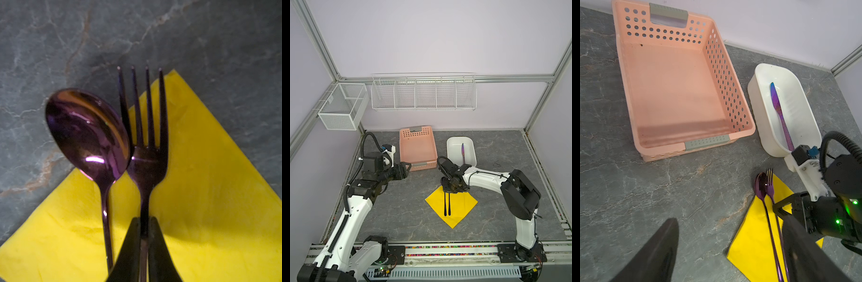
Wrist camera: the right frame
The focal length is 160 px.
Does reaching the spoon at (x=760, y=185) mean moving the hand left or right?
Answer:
Right.
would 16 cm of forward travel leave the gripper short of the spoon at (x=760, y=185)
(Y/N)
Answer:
Y.
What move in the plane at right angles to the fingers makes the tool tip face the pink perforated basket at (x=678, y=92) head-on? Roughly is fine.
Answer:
Left: 11 cm, then up: 0 cm.
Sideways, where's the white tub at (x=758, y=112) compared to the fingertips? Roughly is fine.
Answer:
Right: 8 cm.
